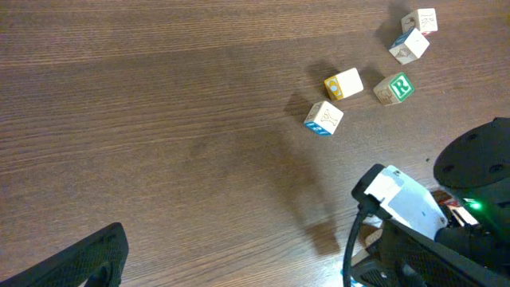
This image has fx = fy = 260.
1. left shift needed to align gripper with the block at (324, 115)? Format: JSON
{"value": false}
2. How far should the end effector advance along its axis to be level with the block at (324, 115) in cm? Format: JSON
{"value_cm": 22.2}
